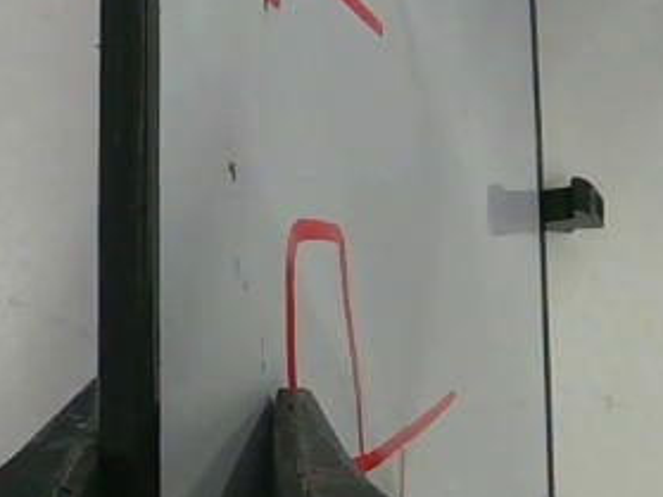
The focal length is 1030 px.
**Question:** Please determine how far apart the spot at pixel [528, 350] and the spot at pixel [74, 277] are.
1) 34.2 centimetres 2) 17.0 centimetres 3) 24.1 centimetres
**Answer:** 2) 17.0 centimetres

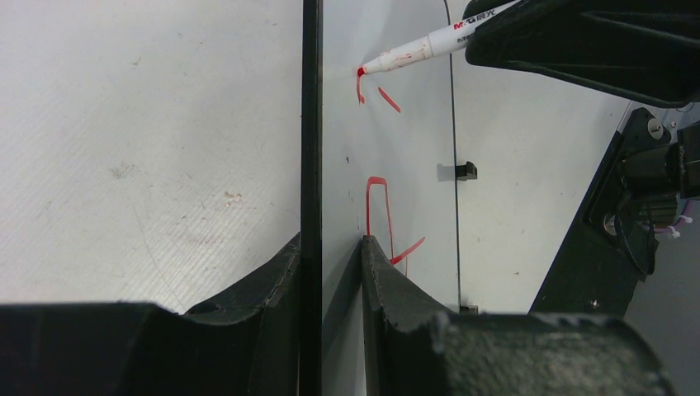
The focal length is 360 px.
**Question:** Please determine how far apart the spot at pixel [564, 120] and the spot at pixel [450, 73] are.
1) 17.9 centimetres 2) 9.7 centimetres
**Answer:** 1) 17.9 centimetres

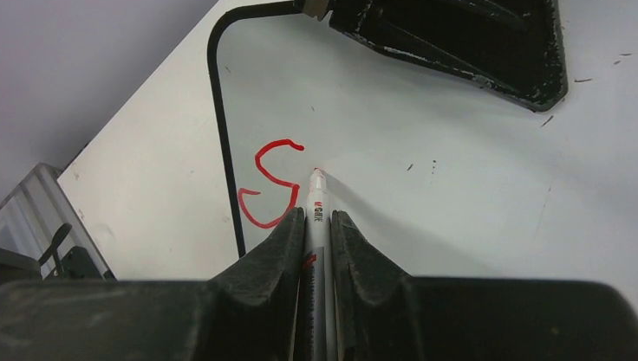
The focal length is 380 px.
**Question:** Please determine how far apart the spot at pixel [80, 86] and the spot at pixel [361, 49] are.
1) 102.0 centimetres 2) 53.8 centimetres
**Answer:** 2) 53.8 centimetres

